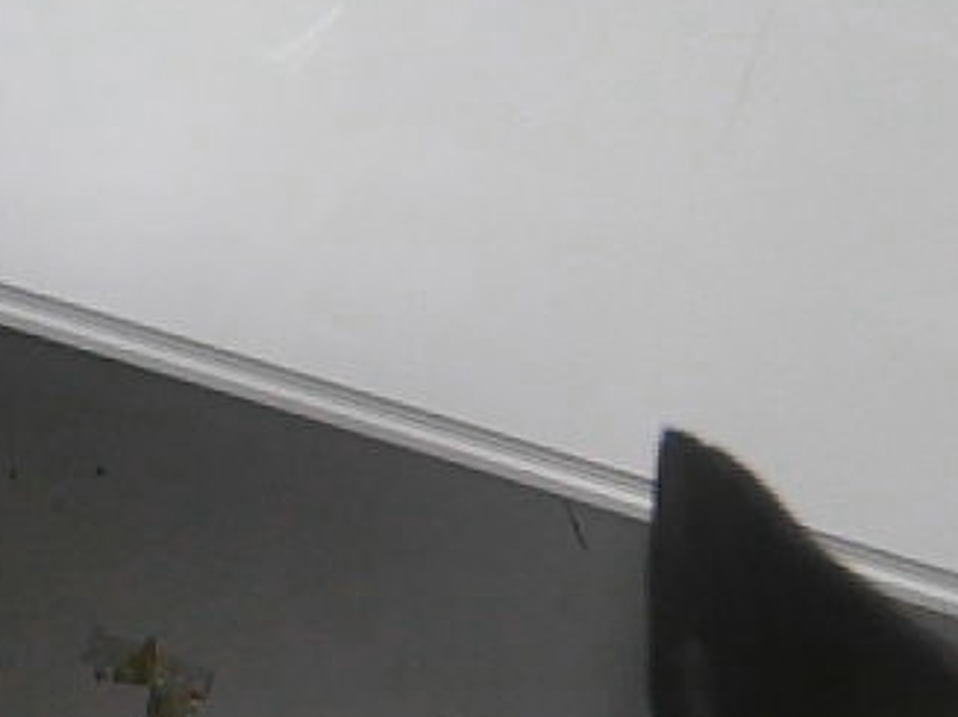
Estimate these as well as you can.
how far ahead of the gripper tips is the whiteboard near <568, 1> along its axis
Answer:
That'd be 27.7 centimetres.
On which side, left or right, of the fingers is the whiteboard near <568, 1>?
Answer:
Right for the whiteboard near <568, 1>.
